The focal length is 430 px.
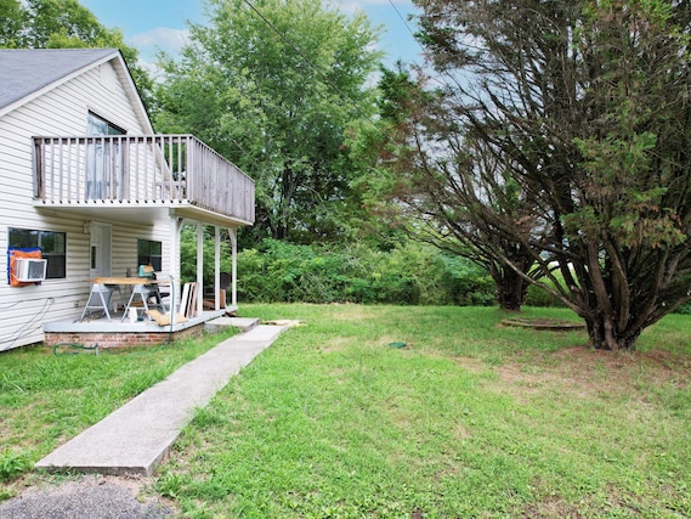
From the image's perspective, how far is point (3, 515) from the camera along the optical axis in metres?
2.49

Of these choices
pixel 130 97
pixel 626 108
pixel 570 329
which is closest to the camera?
pixel 626 108

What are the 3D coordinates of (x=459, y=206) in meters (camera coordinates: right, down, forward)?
(1.99, -0.93, 7.46)

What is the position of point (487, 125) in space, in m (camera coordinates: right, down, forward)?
(2.22, -2.08, 6.68)

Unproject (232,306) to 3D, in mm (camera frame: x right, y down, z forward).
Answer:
(-2748, 1155, 10569)

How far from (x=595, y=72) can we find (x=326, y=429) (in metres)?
5.17

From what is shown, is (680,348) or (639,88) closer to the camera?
(639,88)

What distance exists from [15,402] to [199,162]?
4570 mm

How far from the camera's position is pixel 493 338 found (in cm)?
774

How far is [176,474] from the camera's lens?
9.60 feet

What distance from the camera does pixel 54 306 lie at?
7.69 metres

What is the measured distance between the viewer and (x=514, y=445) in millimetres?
3359

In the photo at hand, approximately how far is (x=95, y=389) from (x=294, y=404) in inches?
89.6

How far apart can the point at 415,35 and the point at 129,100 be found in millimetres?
7403

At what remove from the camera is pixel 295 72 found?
17939mm

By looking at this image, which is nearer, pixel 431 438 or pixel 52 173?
pixel 431 438

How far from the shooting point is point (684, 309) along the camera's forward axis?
12.4 m

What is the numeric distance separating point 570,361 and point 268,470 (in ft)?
15.6

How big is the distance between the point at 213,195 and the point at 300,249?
25.1ft

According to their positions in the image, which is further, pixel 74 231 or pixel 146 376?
pixel 74 231

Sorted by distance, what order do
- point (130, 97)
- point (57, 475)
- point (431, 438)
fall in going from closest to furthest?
point (57, 475) < point (431, 438) < point (130, 97)

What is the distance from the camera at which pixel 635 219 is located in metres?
4.57

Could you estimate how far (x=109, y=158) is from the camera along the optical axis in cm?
732
